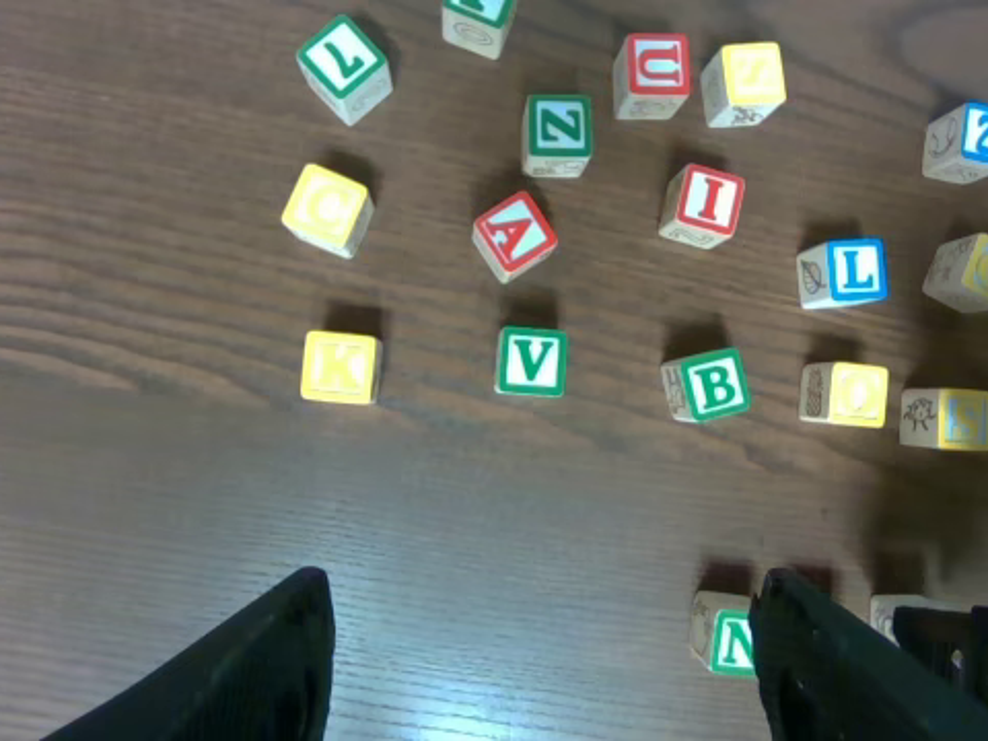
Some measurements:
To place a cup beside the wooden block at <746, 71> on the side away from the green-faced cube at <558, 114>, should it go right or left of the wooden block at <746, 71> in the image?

Right

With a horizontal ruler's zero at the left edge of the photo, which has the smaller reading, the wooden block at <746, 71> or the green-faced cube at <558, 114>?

The green-faced cube

